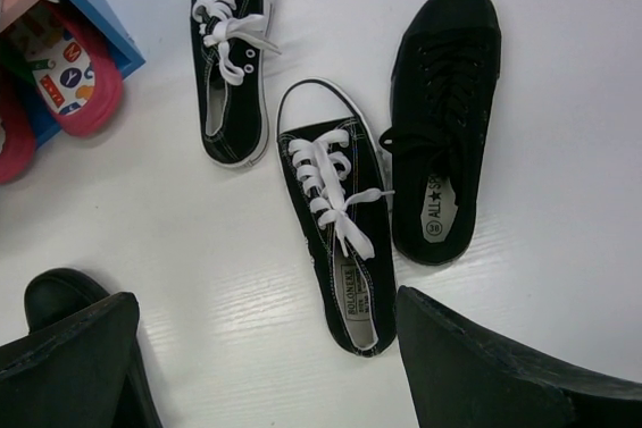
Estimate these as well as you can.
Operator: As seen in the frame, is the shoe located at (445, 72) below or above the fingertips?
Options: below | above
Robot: above
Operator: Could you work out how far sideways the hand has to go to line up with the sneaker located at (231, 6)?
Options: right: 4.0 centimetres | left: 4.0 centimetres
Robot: left: 4.0 centimetres
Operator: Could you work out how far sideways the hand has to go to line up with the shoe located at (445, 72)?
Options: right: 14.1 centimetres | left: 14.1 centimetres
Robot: right: 14.1 centimetres
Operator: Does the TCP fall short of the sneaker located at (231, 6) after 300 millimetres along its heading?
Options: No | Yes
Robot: Yes
